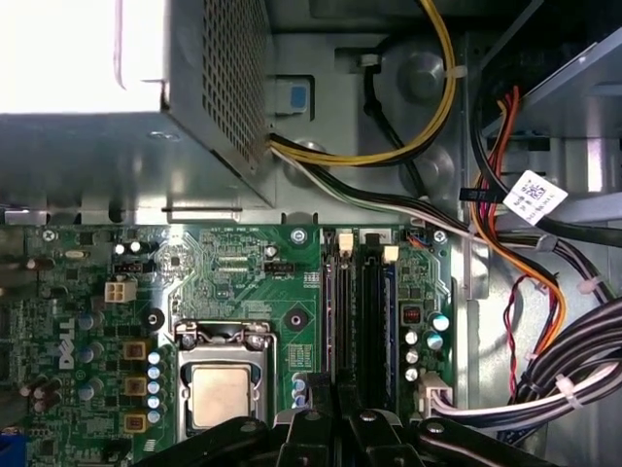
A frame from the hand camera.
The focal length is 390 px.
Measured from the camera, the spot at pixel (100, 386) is 19.8 cm away.
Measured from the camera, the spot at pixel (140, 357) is 19.2 cm away.
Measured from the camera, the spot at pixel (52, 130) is 6.9 cm away.
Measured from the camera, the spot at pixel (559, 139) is 20.4 cm away.
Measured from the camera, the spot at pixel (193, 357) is 19.4 cm away.
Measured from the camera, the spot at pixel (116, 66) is 6.0 cm away.
